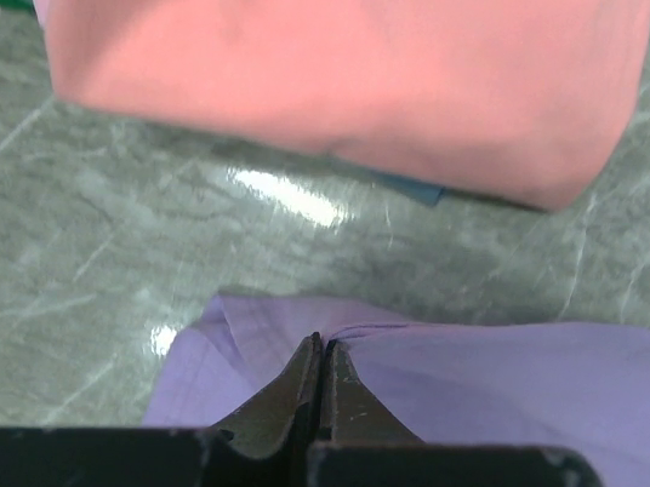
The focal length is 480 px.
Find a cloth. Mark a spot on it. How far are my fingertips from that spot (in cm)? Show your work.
Where the fingertips would meet: at (327, 350), depth ≈ 14.9 cm
Cloth: at (506, 97), depth ≈ 19.2 cm
Forward = object depth − fingertip depth = 19.2 − 14.9 = 4.3 cm
Right of the fingertips ≈ 7.1 cm
Down from the fingertips ≈ -9.8 cm
Distance = √(forward² + right² + down²) = √(4.3² + 7.1² + (-9.8)²) = 12.8 cm
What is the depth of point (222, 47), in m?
0.174
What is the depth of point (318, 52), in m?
0.174
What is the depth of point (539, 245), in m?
0.264
